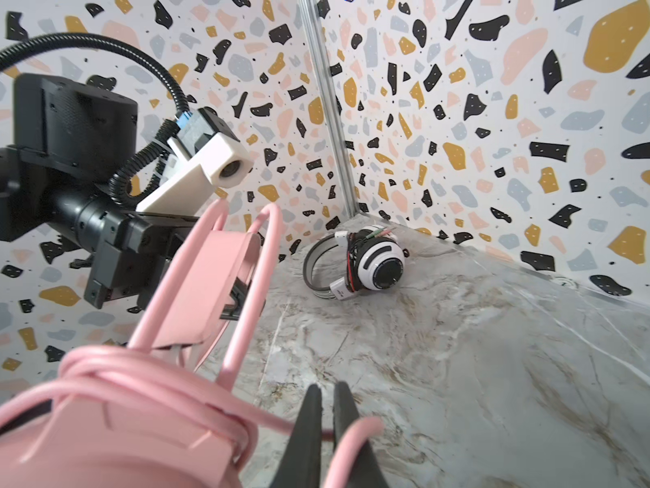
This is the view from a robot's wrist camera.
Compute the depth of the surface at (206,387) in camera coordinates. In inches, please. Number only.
2.9
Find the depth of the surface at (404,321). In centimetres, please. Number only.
48.1
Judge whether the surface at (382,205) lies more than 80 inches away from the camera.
No
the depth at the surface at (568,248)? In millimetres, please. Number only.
461
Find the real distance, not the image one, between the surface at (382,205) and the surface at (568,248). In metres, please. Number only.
0.442
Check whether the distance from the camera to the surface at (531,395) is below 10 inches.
No
